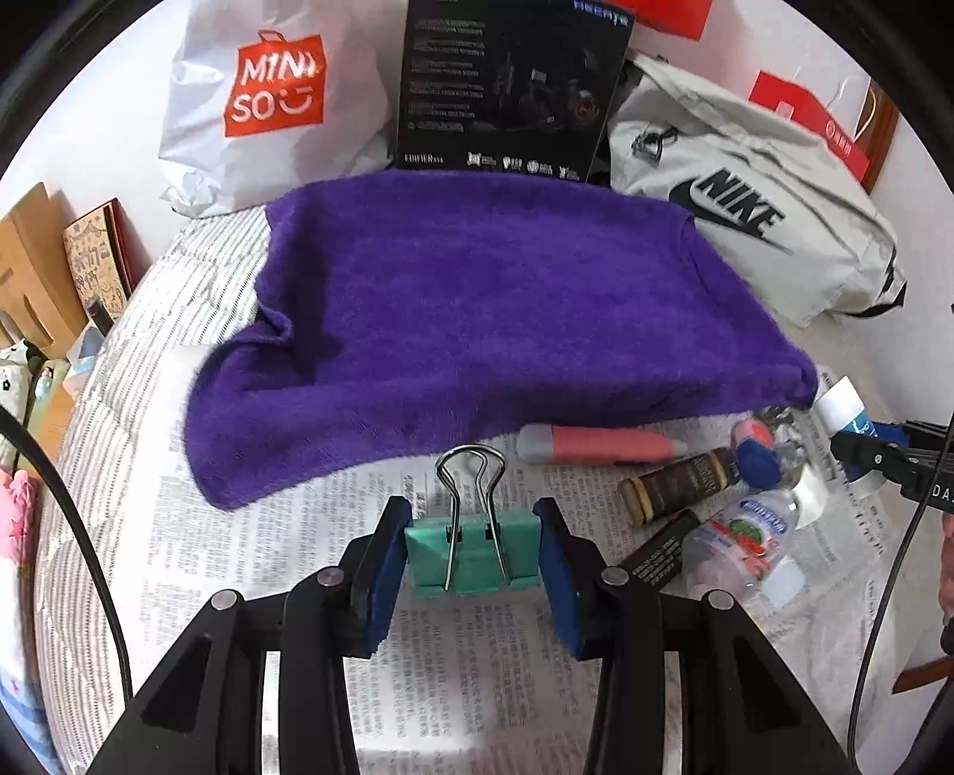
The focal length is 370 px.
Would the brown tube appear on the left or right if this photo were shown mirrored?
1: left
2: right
1

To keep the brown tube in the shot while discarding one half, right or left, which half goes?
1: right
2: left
2

